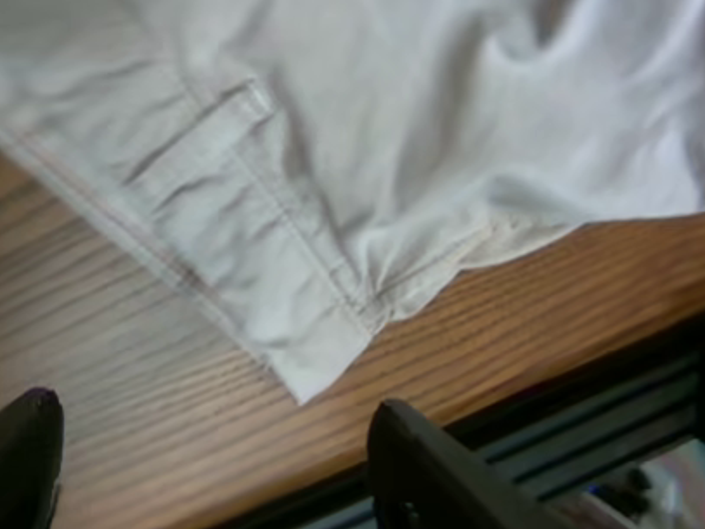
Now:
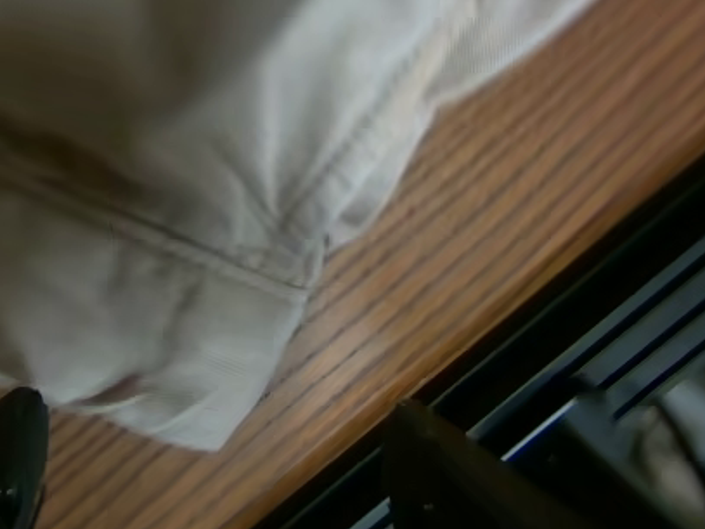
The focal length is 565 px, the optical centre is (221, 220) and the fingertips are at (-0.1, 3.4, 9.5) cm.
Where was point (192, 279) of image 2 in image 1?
[331, 304]
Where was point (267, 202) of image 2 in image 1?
[378, 280]
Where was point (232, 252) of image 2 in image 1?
[352, 299]
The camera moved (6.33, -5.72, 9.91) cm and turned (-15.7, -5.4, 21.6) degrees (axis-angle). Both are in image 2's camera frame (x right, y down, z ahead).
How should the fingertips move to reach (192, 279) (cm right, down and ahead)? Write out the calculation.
Match in image 1: (331, 304)
Lens distortion: small
Without the rotation = (331, 304) rotated by (15.7, 5.4, -21.6) degrees = (382, 94)
Disparity in x = 382 - 192 = 190 px
Pixels from centre = 382 - 221 = 161 px
Depth = (focal length * move right - pixels from centre * move ahead) / disparity = (565 * 6.33 - 161 * 9.91) / 190 = (3576.45 - 1595.51) / 190 = 1980.94 / 190 = 10.4 cm
Right of the camera = (x - centre x) * depth / focal length = (192 - 221) * 10.4 / 565 = -0.5 cm
Down from the camera = (y - centre y) * depth / focal length = (279 - 220) * 10.4 / 565 = 1.1 cm
Offset = (right, down, depth) - fingertips = (-0.5, 1.1, 10.4) - (-0.1, 3.4, 9.5) = (-0.4, -2.3, 0.9) cm
Between the fingers? no
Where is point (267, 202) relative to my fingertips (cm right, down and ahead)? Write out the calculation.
Match in image 1: (378, 280)
Lens distortion: small
Without the rotation = (378, 280) rotated by (15.7, 5.4, -21.6) degrees = (422, 51)
Disparity in x = 422 - 267 = 155 px
Pixels from centre = 422 - 221 = 201 px
Depth = (focal length * move right - pixels from centre * move ahead) / disparity = (565 * 6.33 - 201 * 9.91) / 155 = (3576.45 - 1991.91) / 155 = 1584.54 / 155 = 10.2 cm
Right of the camera = (x - centre x) * depth / focal length = (267 - 221) * 10.2 / 565 = 0.8 cm
Down from the camera = (y - centre y) * depth / focal length = (202 - 220) * 10.2 / 565 = -0.3 cm
Offset = (right, down, depth) - fingertips = (0.8, -0.3, 10.2) - (-0.1, 3.4, 9.5) = (0.9, -3.7, 0.7) cm
Between the fingers? no
